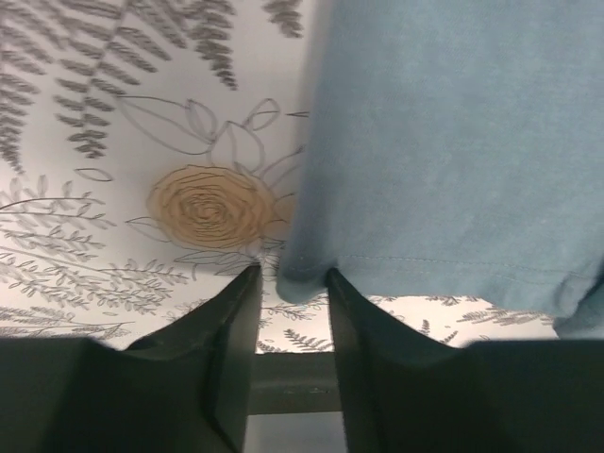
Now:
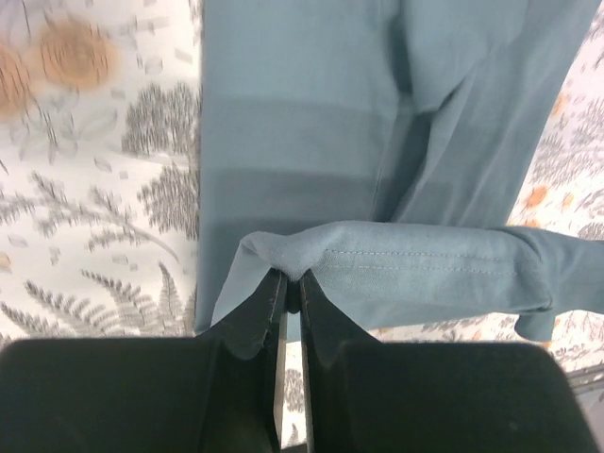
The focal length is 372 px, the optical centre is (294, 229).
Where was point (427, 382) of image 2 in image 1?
on the gripper
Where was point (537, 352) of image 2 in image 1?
on the gripper
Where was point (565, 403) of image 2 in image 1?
on the gripper
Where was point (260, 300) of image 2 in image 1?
on the gripper
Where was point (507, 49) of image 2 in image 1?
out of view
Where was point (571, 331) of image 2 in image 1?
out of view
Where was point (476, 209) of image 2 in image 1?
out of view
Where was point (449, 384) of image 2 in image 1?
on the gripper
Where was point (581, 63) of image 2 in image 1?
out of view
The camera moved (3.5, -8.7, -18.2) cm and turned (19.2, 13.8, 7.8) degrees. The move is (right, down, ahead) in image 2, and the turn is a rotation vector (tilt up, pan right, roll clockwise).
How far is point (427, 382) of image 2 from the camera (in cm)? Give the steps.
Same point in image 1: it moves with the camera, so can't triangulate
Estimated depth ≈ 3.1 cm
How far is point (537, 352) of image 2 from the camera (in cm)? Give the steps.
Same point in image 1: it moves with the camera, so can't triangulate
Estimated depth ≈ 3.3 cm
